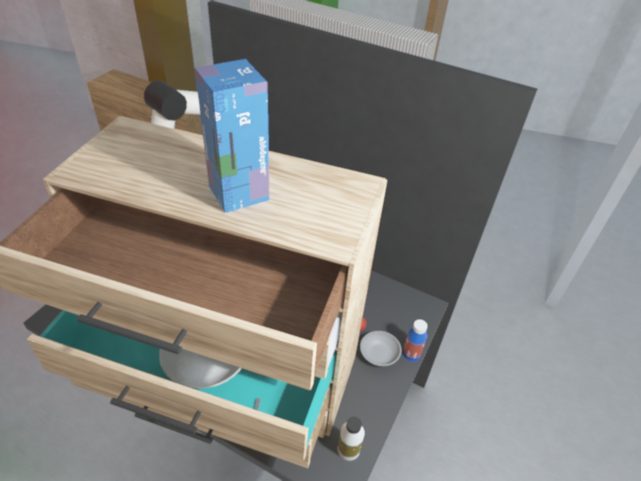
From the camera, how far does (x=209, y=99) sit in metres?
0.669

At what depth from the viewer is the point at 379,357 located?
1243 millimetres

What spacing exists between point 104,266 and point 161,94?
1.558ft

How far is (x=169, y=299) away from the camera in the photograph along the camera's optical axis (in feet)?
2.204

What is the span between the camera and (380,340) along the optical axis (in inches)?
50.06

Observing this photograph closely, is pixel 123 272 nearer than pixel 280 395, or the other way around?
pixel 123 272

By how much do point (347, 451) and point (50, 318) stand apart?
0.802 meters

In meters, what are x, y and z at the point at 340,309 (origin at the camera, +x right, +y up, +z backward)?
(0.031, -0.107, -0.800)

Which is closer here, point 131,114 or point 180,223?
point 180,223

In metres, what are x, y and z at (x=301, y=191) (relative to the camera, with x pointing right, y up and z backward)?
(-0.031, 0.080, -0.834)

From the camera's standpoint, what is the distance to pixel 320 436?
42.77 inches

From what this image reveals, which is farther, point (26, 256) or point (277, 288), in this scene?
point (277, 288)

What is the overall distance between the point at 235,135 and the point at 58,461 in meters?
1.639

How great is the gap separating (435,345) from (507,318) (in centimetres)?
65.1

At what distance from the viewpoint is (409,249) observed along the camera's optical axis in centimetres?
165.3

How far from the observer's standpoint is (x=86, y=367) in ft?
2.831

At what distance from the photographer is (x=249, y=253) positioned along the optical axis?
0.870 meters
